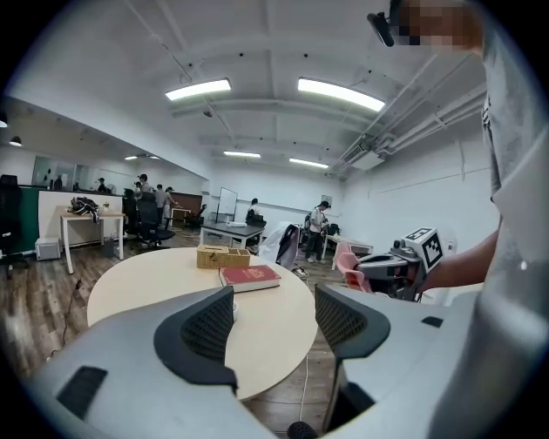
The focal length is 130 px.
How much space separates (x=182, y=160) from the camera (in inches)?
140.56

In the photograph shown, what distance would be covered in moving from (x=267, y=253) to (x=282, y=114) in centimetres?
299.8

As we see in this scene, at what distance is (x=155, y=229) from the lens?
1936 millimetres

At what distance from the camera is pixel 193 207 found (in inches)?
210.80

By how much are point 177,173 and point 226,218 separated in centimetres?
319.2

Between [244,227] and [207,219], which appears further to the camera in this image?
[207,219]

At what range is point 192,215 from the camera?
4.985 meters

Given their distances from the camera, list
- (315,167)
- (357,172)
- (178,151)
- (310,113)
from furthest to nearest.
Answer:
(315,167) > (357,172) > (178,151) > (310,113)

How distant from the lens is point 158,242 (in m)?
1.952

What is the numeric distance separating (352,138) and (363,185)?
152.1cm

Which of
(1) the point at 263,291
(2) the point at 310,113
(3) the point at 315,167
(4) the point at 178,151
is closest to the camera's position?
(1) the point at 263,291

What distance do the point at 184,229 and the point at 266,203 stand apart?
10.973 feet

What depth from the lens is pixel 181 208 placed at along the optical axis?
16.685 feet

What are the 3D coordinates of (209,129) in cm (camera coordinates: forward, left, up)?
(350.6, 207.1, 290.2)

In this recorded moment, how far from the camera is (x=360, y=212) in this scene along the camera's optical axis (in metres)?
3.730

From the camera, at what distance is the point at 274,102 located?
227.6 centimetres

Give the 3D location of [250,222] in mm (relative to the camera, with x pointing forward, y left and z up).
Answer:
(3406, 628, -80)

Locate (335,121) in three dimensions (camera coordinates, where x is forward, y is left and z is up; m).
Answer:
(2.357, -1.341, 2.158)

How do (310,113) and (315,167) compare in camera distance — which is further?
(315,167)

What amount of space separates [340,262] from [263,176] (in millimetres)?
5368

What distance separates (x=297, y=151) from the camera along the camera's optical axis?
13.246ft

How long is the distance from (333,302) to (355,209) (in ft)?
15.695

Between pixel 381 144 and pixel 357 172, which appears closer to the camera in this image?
pixel 381 144
